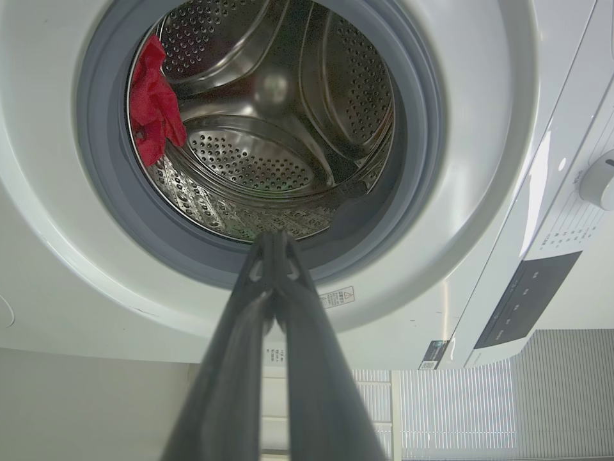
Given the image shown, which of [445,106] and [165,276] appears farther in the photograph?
[165,276]

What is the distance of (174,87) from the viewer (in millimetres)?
608

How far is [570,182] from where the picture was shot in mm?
311

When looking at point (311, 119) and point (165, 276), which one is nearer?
point (165, 276)

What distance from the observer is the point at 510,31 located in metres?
0.239

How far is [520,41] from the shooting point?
0.791 feet

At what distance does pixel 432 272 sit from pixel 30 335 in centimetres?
54.8

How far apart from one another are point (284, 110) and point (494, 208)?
457 millimetres

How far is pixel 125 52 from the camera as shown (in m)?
0.246

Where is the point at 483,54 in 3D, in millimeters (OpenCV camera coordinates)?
(141, -141, 256)

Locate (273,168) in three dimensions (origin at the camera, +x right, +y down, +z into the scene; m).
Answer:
(-0.078, -0.143, 0.722)

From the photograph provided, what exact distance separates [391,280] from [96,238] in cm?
35.0

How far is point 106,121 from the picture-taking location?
10.94 inches

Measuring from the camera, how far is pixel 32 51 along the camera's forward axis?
23.8 cm

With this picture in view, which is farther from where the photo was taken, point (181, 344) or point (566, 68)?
point (181, 344)

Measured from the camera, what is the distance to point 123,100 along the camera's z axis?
1.097 ft

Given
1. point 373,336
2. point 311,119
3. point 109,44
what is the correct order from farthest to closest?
point 311,119 > point 373,336 > point 109,44

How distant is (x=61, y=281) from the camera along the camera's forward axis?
355 millimetres

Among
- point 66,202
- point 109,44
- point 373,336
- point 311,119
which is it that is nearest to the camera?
point 109,44

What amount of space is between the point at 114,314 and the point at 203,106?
0.440 meters

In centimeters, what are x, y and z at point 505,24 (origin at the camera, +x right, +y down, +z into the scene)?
(14.8, -15.3, 23.7)

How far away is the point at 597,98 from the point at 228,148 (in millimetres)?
595

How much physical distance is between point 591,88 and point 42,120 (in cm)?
48.4
